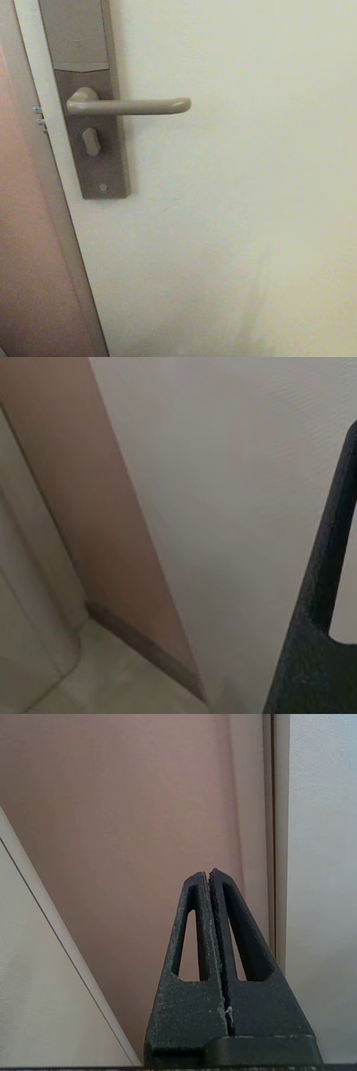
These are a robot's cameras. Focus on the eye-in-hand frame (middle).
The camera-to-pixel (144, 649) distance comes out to 1.139 meters.
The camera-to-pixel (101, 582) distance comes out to 1.126 meters.
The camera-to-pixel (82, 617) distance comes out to 1.216 meters.
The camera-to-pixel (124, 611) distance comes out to 1.140 meters.
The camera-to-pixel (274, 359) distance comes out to 0.438 meters.
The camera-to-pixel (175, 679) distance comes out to 1.094 meters.
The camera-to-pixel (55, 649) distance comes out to 1.133 meters.
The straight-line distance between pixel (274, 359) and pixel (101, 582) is 0.731 meters.
